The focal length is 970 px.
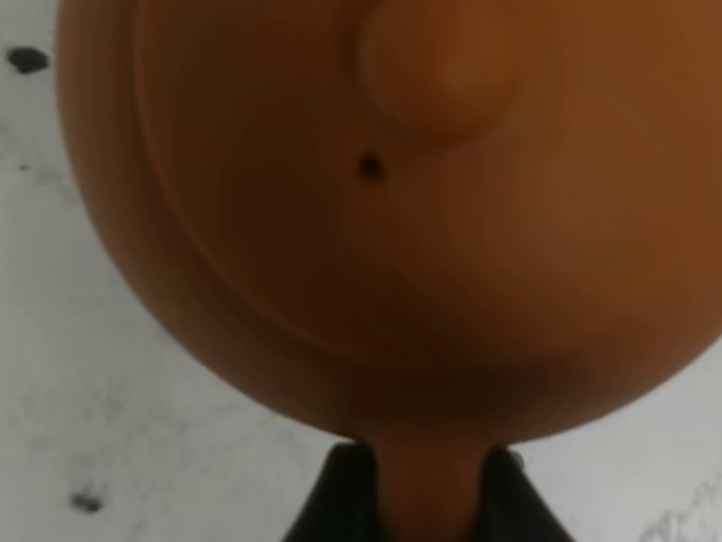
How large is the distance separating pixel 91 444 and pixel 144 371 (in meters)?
0.020

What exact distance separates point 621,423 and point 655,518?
2.2cm

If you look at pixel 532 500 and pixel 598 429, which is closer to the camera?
pixel 532 500

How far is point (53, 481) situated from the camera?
227mm

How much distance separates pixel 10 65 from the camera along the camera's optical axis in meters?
0.224

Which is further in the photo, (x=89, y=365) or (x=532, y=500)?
(x=89, y=365)

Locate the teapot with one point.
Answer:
(442, 125)

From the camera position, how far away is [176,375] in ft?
0.734

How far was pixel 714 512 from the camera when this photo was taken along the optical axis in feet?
0.709

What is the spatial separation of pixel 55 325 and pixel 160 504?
0.047m

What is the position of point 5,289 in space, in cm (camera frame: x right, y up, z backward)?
(-8.0, -0.4, -22.6)

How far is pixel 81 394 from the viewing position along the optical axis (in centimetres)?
22.6

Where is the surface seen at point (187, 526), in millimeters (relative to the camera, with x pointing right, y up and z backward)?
(-39, -57, -225)

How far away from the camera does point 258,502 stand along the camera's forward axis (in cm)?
22.4

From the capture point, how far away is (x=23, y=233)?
0.740ft

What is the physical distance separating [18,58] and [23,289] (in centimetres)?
5.2

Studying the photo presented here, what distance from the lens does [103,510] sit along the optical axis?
226 millimetres
